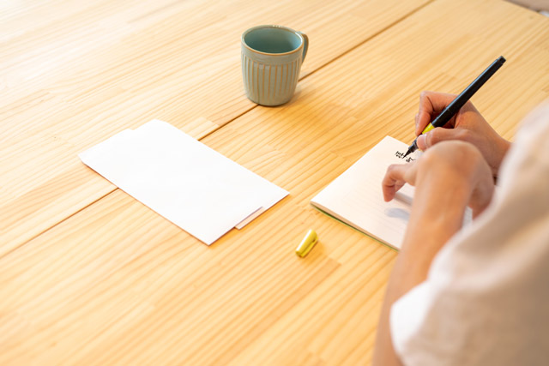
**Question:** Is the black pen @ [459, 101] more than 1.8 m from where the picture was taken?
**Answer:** Nope

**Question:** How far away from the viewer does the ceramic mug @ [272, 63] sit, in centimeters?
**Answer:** That's 84 cm.

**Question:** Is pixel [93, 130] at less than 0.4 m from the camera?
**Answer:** Nope

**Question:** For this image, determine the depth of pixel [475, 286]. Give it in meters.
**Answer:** It's 0.53 m away.

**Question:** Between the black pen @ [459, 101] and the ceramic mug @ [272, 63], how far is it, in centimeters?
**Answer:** They're about 21 cm apart.

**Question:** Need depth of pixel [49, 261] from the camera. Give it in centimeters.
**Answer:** Its depth is about 70 cm.

